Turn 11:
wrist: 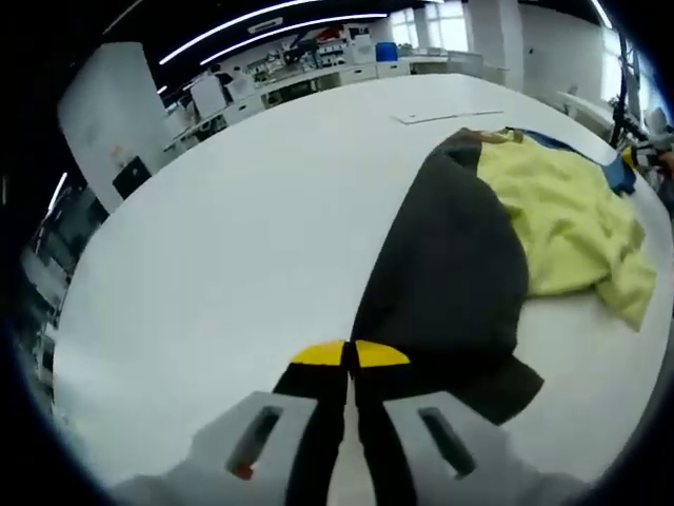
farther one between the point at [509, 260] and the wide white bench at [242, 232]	wide white bench at [242, 232]
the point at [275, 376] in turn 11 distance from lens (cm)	13.4
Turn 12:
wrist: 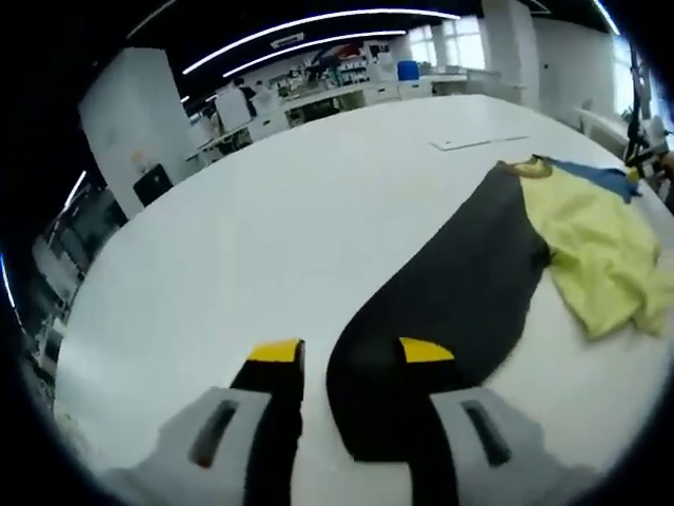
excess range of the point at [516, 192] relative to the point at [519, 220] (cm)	3.4
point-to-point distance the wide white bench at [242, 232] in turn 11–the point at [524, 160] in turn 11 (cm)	38.7
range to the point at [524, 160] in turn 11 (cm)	22.0
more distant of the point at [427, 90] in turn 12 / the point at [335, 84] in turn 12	point at [335, 84] in turn 12
